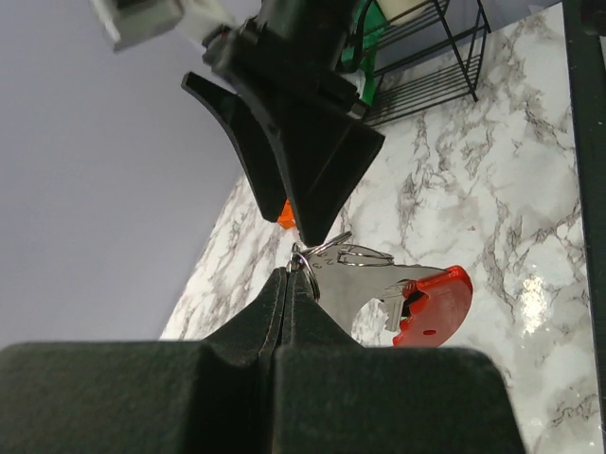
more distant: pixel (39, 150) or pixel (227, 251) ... Pixel (227, 251).
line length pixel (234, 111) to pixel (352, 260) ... 15.7 cm.
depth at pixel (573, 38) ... 51.8 cm.
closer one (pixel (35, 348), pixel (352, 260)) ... Pixel (35, 348).
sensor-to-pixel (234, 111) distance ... 25.9 cm.
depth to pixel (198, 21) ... 20.1 cm.
